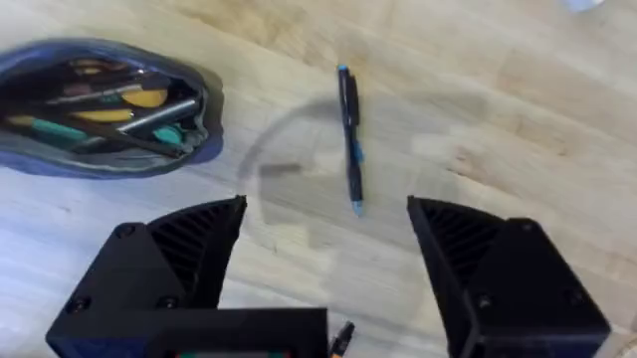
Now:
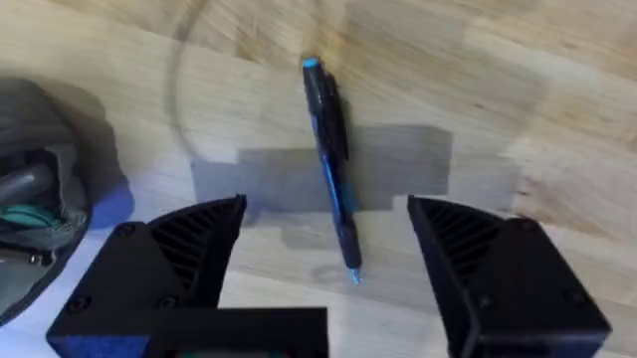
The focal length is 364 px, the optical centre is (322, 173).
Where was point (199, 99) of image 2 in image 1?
[278, 84]
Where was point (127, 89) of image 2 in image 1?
[239, 75]
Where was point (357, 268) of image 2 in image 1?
[358, 202]
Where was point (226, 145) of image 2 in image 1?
[288, 113]
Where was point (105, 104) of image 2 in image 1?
[223, 82]
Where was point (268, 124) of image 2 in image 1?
[314, 102]
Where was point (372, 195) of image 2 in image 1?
[371, 153]
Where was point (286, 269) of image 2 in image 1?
[312, 206]
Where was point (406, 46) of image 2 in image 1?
[392, 65]
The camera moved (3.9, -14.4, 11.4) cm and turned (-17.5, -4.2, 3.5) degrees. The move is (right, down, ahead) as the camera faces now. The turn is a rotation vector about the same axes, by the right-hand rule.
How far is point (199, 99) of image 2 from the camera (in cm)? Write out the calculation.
Same point in image 1: (278, 84)
Lens distortion: small
Corrected for the turn = (278, 84) rotated by (17.5, 4.2, -3.5) degrees = (291, -44)
Disparity in y = -44 - 99 = -143 px
Pixels from centre = -44 - 173 = -217 px
Depth = (focal length * move down - pixels from centre * move ahead) / disparity = (364 * (-14.4) - (-217) * 11.4) / (-143) = (-5241.6 - (-2473.8)) / (-143) = -2767.8 / (-143) = 19.4 cm
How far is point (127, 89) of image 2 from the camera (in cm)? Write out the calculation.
Same point in image 1: (239, 75)
Lens distortion: small
Corrected for the turn = (239, 75) rotated by (17.5, 4.2, -3.5) degrees = (247, -51)
Disparity in y = -51 - 89 = -140 px
Pixels from centre = -51 - 173 = -224 px
Depth = (focal length * move down - pixels from centre * move ahead) / disparity = (364 * (-14.4) - (-224) * 11.4) / (-140) = (-5241.6 - (-2553.6)) / (-140) = -2688 / (-140) = 19.2 cm
